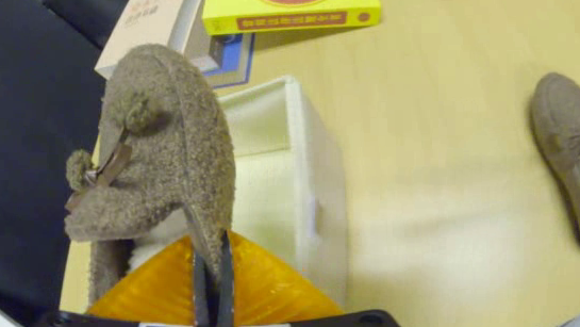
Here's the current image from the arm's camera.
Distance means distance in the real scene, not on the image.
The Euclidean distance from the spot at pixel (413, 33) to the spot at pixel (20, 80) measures 952 millimeters.
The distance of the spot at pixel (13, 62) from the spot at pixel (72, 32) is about 231 millimeters.
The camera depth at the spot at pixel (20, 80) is 699 millimeters.
